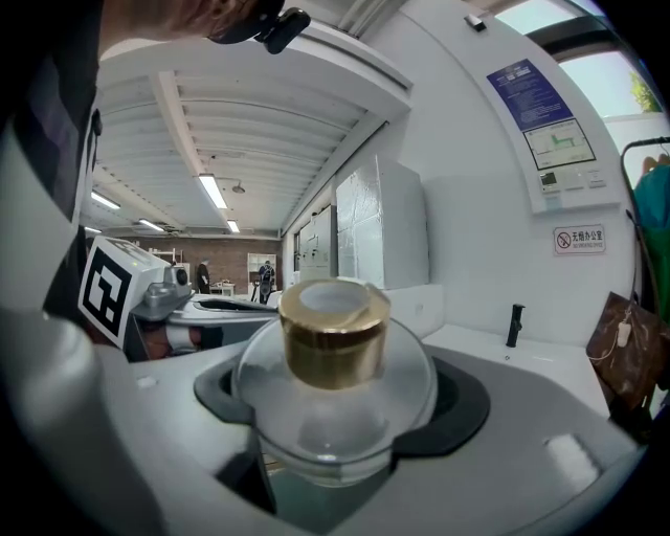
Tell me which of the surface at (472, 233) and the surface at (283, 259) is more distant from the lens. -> I'd go with the surface at (283, 259).
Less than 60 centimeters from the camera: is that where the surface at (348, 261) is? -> Nope
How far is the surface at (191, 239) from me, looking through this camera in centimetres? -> The depth is 397.2 centimeters.
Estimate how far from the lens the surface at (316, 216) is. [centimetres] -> Close to 130.2 centimeters.
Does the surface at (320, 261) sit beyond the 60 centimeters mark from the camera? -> Yep
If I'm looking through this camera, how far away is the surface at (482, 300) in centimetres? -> 58.5 centimeters.
